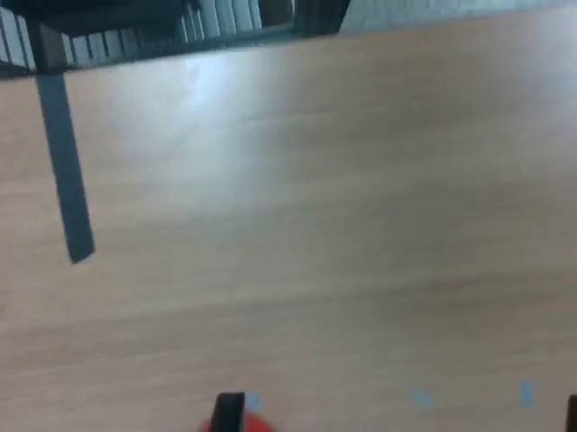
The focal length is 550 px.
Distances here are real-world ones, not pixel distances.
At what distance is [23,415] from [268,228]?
0.28 metres

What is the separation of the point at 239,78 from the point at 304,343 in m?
0.24

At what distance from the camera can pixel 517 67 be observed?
1.492 feet

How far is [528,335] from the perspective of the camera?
0.49m

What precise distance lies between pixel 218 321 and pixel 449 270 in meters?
0.21

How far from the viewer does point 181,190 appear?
473mm

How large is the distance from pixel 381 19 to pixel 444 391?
837 millimetres

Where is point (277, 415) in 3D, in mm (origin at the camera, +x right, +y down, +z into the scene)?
(-9, 179, 500)

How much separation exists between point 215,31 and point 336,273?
26.08 inches

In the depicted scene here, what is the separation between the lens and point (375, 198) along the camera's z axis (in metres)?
0.47

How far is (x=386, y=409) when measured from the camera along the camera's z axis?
0.50 meters

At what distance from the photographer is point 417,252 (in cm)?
47.7

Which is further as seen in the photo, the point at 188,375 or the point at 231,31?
the point at 231,31

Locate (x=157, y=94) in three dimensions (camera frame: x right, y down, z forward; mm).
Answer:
(-108, -103, 461)

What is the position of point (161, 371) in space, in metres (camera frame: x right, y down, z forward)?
(-0.113, 0.138, 0.496)

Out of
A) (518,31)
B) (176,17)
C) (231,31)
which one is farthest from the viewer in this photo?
(231,31)

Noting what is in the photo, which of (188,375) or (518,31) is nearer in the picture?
(518,31)

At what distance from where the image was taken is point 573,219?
0.47m

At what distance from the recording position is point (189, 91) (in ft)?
1.51

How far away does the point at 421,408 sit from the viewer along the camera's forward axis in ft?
1.63

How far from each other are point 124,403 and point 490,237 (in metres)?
0.35

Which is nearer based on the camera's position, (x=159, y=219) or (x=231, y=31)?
(x=159, y=219)

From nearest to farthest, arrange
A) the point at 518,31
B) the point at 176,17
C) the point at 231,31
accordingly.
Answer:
the point at 518,31
the point at 176,17
the point at 231,31
